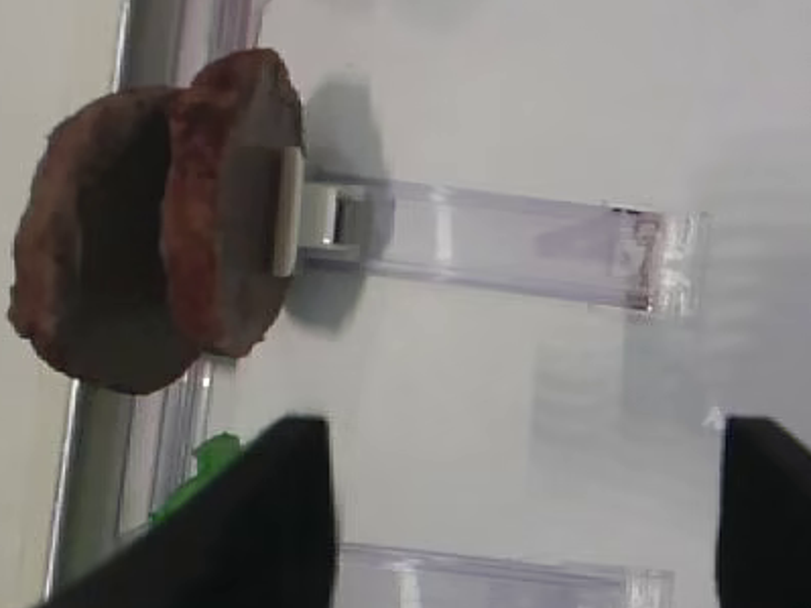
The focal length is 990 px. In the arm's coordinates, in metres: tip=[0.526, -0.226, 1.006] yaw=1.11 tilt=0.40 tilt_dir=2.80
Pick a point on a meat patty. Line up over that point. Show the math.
Meat patty: pixel (90, 308)
Going straight down, the gripper lands at: (551, 363)
Gap right in the picture ≈ -0.123 m
Gap up in the picture ≈ 0.018 m
Picture right, in the arm's axes = (cos(yaw), sin(yaw)) = (cos(1.11), sin(1.11)) = (0.445, 0.896)
Picture up, in the arm's axes = (-sin(yaw), cos(yaw)) = (-0.896, 0.445)
Move = gap right * picture right + gap up * picture up = -0.123 * (0.445, 0.896) + 0.018 * (-0.896, 0.445) = (-0.071, -0.102) m
New position = tip + move = (0.526, -0.226) + (-0.071, -0.102) = (0.455, -0.328) m
Length of the move = sqrt((-0.071)^2 + (-0.102)^2) = 0.124 m
Lined up before the move (within 0.02 m)? 0.124 >= 0.02, so no
